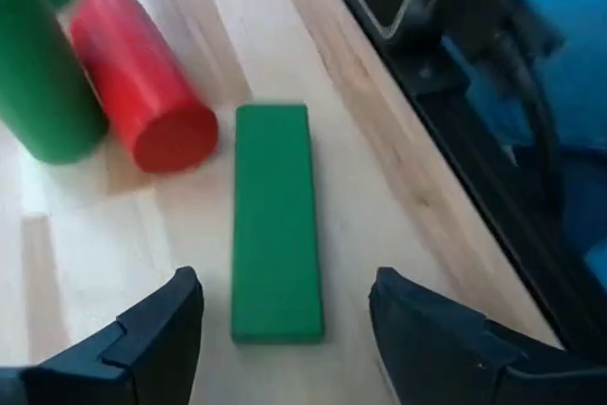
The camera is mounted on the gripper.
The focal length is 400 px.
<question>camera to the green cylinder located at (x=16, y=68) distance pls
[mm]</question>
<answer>Approximately 101 millimeters.</answer>
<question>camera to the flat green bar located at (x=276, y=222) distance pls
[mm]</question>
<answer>Approximately 110 millimeters.</answer>
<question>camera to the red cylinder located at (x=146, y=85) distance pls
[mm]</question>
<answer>Approximately 115 millimeters.</answer>
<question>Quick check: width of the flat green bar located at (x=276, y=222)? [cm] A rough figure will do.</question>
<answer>Probably around 2 centimeters.</answer>
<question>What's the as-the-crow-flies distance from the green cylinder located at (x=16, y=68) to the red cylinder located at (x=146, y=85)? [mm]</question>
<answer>Just about 33 millimeters.</answer>
